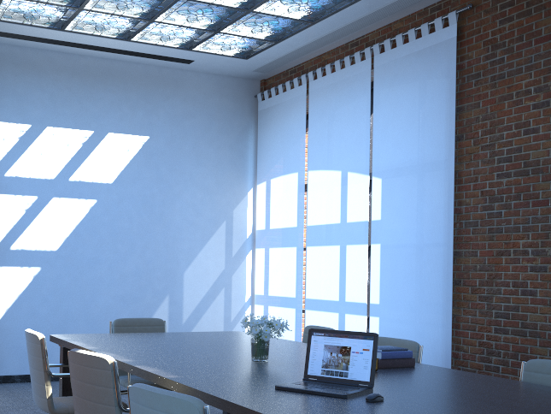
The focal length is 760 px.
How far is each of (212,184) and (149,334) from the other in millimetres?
3854

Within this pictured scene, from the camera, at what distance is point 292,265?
30.8 ft

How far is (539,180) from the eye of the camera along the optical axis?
6.33m

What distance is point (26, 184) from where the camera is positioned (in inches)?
350

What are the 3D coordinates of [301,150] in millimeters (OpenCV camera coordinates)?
(316, -678, 9376)

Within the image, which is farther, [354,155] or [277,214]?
[277,214]

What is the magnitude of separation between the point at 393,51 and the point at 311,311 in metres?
3.08

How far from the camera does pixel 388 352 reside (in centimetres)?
457

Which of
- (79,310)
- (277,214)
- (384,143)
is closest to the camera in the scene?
(384,143)

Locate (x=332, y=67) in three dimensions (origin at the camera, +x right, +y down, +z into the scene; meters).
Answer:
(0.66, -1.63, 9.10)

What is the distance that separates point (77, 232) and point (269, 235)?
8.15 ft

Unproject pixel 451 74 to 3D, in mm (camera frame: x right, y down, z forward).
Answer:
(1599, -1198, 7193)

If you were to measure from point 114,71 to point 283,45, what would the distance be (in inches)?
85.8

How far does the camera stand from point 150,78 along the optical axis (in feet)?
32.1

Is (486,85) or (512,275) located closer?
(512,275)

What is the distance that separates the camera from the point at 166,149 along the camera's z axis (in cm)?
981

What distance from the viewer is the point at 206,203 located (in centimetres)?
1004

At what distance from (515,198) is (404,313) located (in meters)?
1.66

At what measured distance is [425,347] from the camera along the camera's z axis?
722cm

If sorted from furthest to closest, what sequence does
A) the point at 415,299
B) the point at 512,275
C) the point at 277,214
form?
the point at 277,214
the point at 415,299
the point at 512,275

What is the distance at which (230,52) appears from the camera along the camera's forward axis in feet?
30.5

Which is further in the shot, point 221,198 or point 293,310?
point 221,198

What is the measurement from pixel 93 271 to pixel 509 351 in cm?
505
